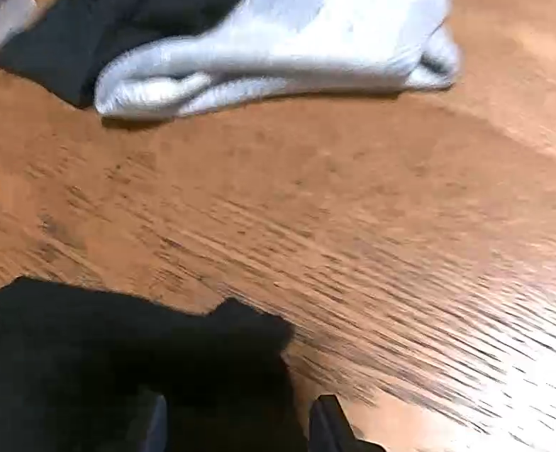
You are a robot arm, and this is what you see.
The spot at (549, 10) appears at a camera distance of 0.200 m.
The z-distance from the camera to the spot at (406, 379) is 0.149 m.
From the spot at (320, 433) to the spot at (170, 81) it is 0.196 m.
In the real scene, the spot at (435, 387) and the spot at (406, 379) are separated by 0.012 m, point to point.
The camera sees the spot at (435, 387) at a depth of 0.145 m.
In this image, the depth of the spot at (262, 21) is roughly 0.217 m.
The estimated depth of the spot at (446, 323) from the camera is 0.153 m.
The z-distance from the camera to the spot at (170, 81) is 0.225 m.
